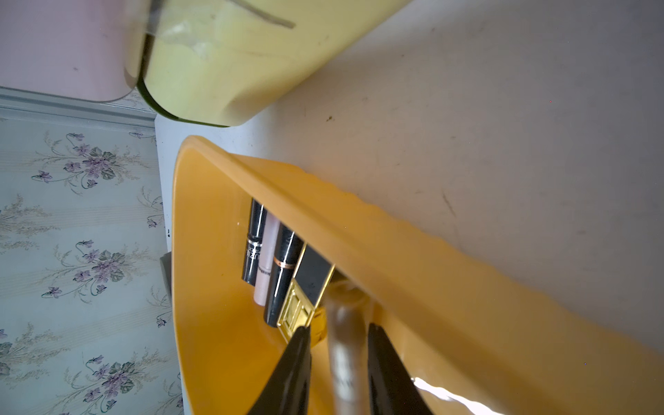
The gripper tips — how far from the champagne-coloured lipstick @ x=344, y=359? 2.1 centimeters
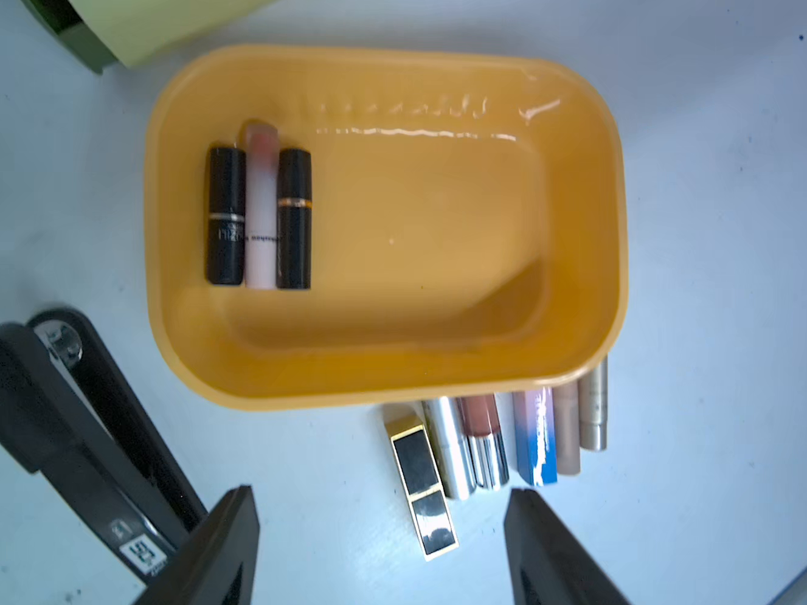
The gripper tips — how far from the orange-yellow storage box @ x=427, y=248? 19.0 centimeters
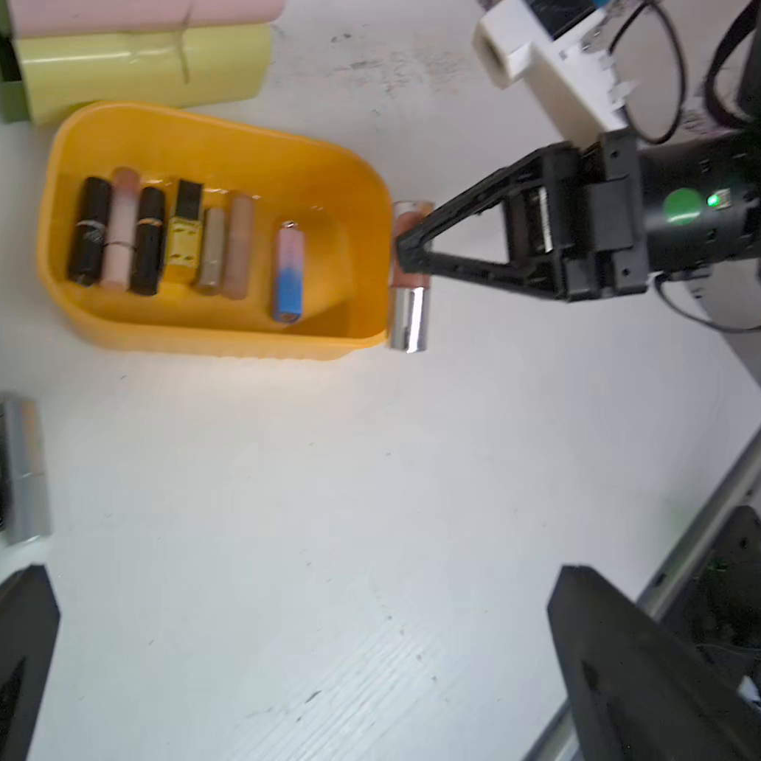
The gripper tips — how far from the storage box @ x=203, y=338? 22.1 centimeters
